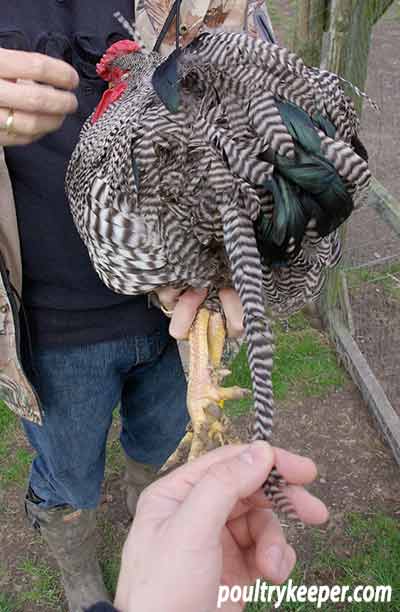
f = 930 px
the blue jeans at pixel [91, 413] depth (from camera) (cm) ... 122.4
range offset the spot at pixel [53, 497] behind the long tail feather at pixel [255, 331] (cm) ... 46.8
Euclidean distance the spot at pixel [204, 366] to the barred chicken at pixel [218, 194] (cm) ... 22.6
